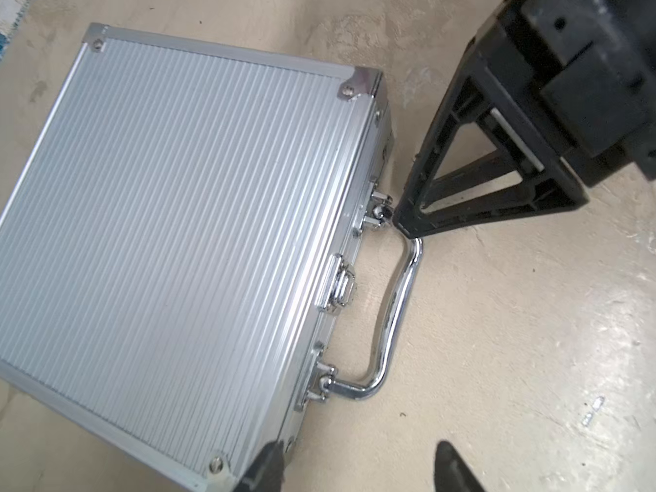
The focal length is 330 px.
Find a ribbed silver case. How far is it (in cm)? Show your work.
Position in the image: (147, 293)
Edges: (96, 433), (276, 55)
Apparent size = √((276 - 96)² + (433 - 55)²) = 419 px
True size ≈ 20.1 cm
Distance = focal length · true size / apparent size = 330 · 20.1 / 419 = 15.8 cm
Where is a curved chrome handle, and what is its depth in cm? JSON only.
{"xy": [330, 384], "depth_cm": 18.5}
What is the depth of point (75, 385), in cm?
16.5
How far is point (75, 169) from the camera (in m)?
0.193
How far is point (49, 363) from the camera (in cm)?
17.0
